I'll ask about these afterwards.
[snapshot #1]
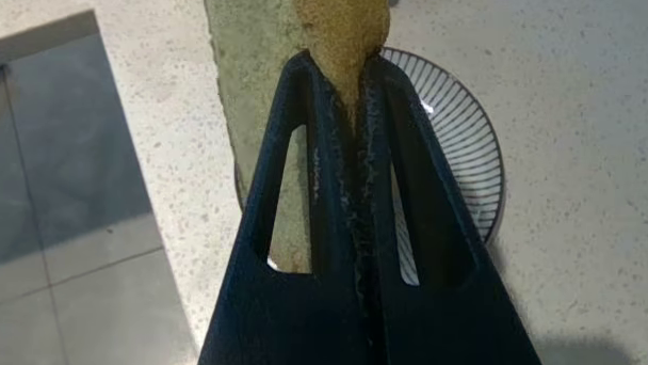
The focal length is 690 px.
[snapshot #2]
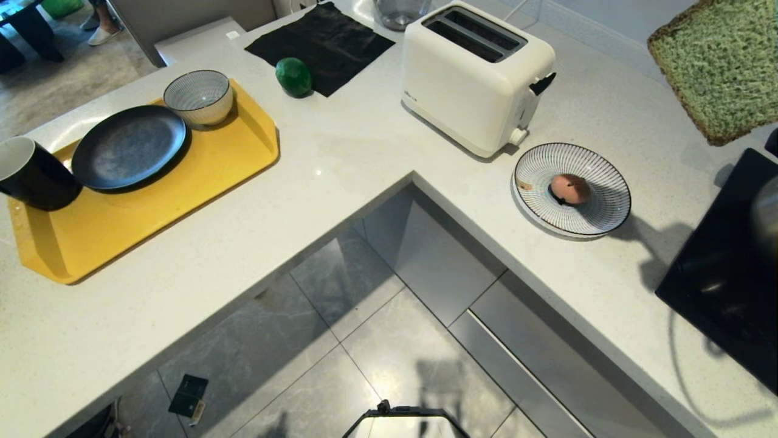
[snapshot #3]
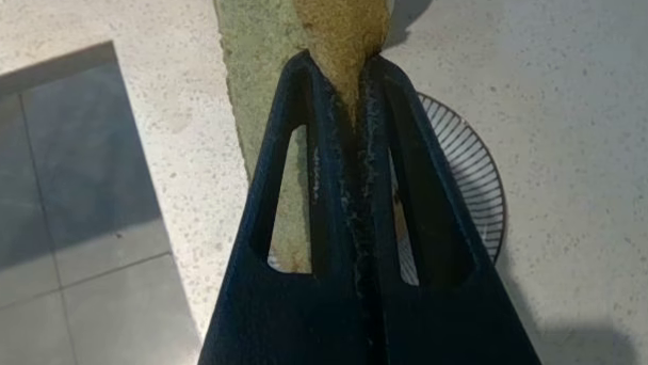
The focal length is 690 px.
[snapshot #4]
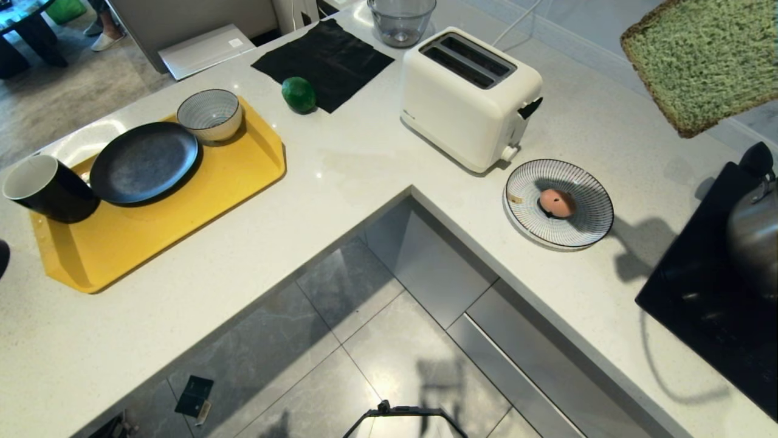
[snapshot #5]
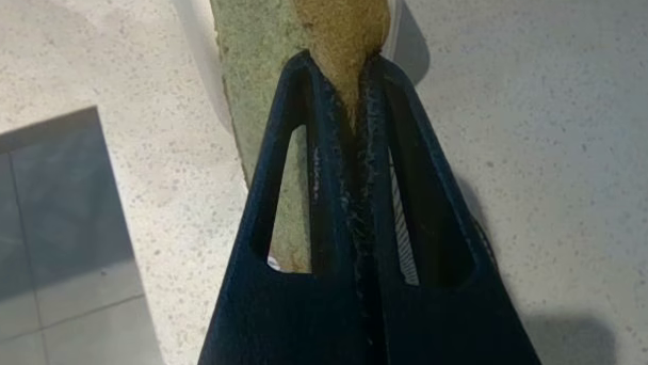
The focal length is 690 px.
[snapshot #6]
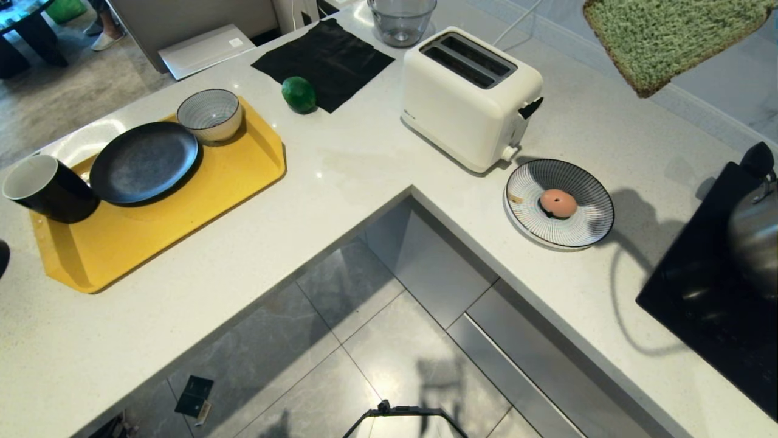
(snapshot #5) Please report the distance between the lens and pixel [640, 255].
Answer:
0.53m.
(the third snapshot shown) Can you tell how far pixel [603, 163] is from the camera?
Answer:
0.54m.
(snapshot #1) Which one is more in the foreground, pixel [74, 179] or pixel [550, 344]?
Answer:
Pixel [550, 344].
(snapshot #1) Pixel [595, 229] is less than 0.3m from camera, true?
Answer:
No.
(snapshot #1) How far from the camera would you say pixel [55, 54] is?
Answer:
1.41m.
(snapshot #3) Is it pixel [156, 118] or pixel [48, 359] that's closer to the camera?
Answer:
Pixel [156, 118].
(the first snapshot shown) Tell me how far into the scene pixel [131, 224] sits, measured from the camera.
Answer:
1.33m.
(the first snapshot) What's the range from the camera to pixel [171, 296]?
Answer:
1.29m.
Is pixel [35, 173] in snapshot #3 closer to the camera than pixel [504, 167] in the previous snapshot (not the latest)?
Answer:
No.
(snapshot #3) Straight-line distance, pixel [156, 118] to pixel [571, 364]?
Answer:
0.35m.
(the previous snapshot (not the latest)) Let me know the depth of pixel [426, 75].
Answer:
0.56m.
